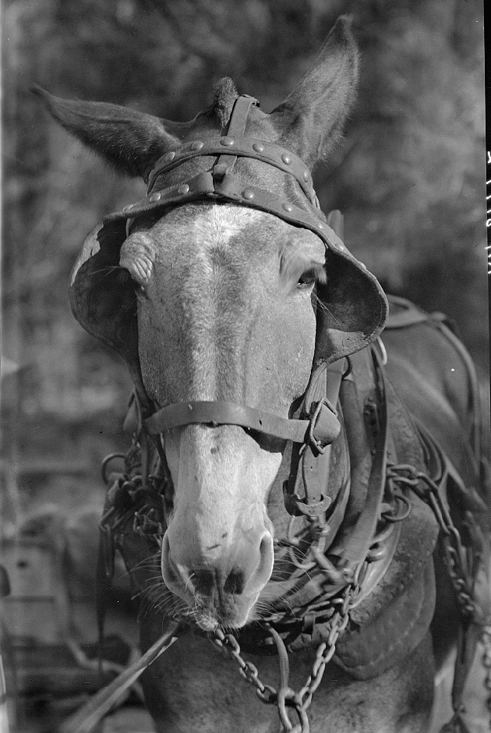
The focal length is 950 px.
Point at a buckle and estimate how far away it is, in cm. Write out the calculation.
Location: (325, 427)
Edges: (319, 452), (326, 398)
Span in pixels = sqrt((326 - 319)**2 + (452 - 398)**2) = 54 px
True span ~ 5.8 cm
Depth = focal length * true span / span in pixels = 950 * 5.8 / 54 = 102.0 cm
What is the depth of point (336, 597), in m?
1.051
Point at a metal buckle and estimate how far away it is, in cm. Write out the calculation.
Location: (315, 422)
Edges: (315, 448), (325, 397)
Span in pixels = sqrt((325 - 315)**2 + (448 - 397)**2) = 52 px
True span ~ 5.4 cm
Depth = focal length * true span / span in pixels = 950 * 5.4 / 52 = 98.7 cm
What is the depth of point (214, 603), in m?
0.881
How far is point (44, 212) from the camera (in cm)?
133.6
